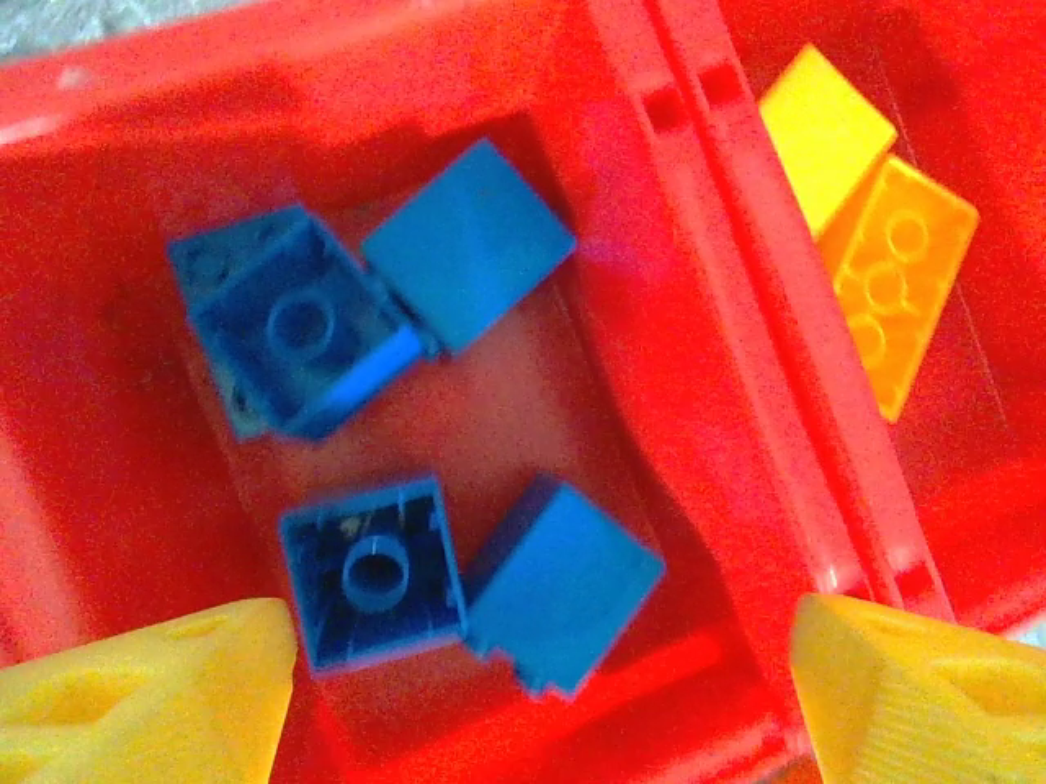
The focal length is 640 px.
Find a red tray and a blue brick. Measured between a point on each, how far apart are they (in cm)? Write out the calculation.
Red tray: pixel (680, 374), depth ≈ 12.7 cm
Blue brick: pixel (558, 583), depth ≈ 14.3 cm
Offset across the image ≈ 5.2 cm
Depth offset = 14.3 - 12.7 = 1.6 cm
Distance = sqrt(offset across the image^2 + depth offset^2) = sqrt(5.2^2 + 1.6^2) = 5.4 cm
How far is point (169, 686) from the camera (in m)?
0.066
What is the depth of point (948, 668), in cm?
6.8
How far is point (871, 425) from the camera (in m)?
0.105
